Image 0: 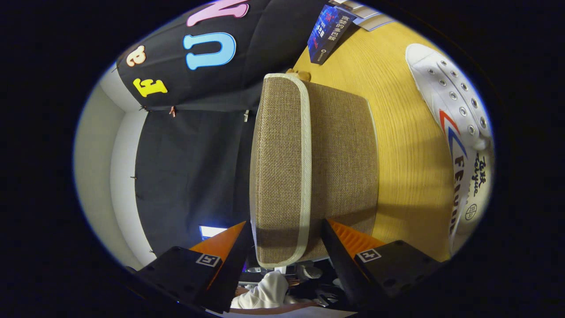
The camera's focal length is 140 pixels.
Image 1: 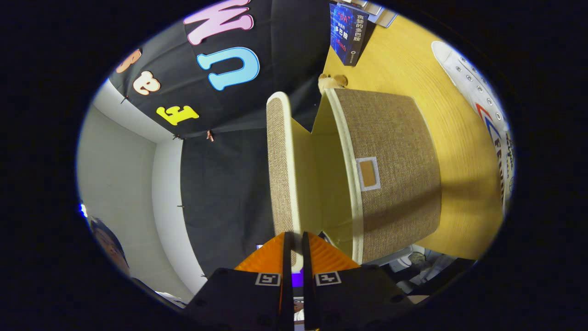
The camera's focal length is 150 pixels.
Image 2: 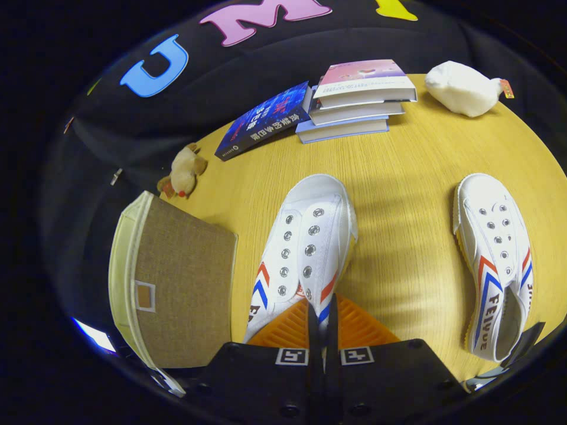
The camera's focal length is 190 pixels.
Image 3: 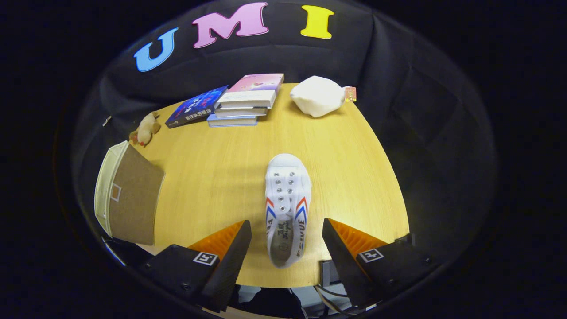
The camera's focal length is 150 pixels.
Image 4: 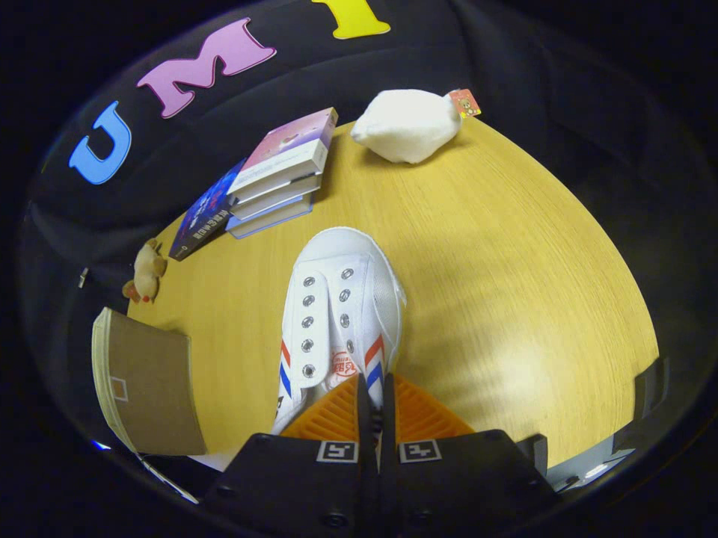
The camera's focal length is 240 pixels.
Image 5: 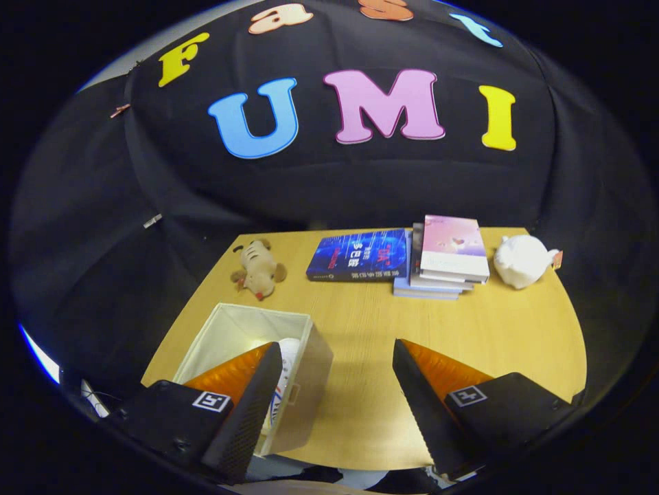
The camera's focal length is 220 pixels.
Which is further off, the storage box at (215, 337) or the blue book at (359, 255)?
the blue book
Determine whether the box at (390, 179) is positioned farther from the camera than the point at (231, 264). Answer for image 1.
no
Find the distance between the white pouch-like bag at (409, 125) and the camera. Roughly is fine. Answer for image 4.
0.27 meters
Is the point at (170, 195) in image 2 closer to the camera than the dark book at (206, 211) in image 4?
no
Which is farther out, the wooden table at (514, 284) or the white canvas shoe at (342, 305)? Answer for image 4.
the wooden table
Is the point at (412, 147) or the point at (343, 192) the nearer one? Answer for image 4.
the point at (412, 147)
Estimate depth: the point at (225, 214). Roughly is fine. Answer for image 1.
1.05 meters
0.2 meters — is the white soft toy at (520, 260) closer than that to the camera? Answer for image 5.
no
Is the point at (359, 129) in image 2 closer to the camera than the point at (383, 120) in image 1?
no
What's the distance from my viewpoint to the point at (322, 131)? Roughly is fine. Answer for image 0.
0.15 meters
